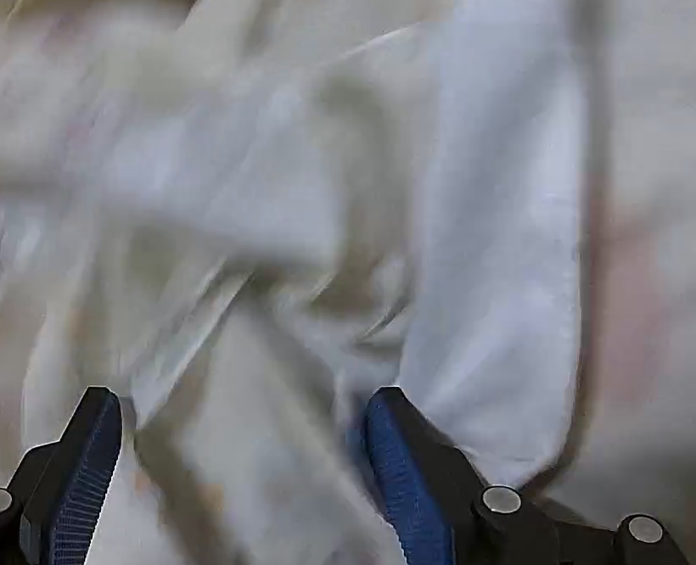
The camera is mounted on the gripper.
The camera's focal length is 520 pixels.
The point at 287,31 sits 13.8 centimetres from the camera.
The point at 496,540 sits 7.5 centimetres from the camera.
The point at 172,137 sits 13.6 centimetres from the camera.
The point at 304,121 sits 13.3 centimetres from the camera.
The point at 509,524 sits 7.8 centimetres from the camera.
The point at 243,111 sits 13.4 centimetres from the camera.
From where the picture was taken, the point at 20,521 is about 6.6 centimetres away.
